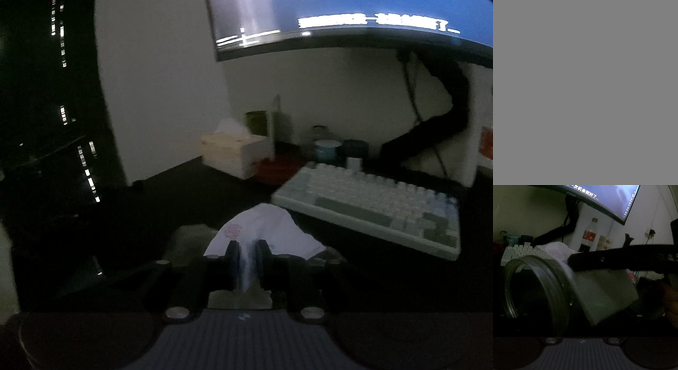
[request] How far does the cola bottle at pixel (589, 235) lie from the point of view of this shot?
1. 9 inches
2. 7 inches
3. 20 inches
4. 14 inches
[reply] 3
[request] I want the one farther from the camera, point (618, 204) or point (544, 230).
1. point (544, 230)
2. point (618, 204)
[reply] 1
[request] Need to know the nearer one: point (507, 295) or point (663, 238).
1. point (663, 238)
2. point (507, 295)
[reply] 2
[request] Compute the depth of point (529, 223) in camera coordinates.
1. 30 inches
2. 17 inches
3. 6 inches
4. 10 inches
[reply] 2
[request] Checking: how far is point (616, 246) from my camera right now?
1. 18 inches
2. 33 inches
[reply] 2
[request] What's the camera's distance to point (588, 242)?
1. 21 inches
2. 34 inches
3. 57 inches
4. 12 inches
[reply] 1
